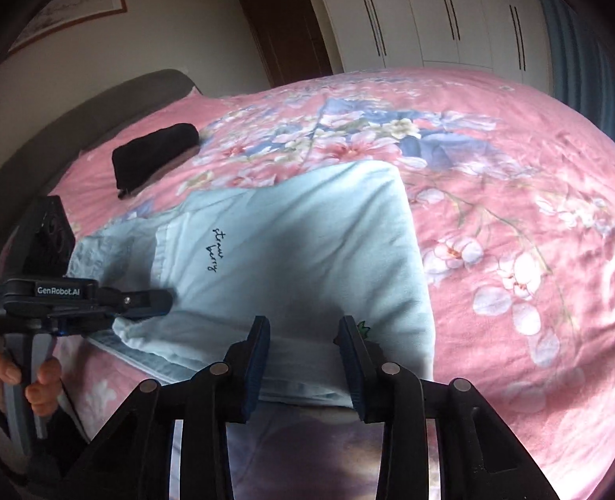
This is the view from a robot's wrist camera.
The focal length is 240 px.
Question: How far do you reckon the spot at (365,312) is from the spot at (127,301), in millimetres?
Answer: 169mm.

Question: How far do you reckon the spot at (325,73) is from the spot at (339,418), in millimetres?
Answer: 3598mm.

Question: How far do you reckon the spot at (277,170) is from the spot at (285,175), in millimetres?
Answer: 28mm.

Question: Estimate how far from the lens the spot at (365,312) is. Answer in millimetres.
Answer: 118mm.

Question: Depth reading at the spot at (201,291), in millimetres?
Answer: 170mm.

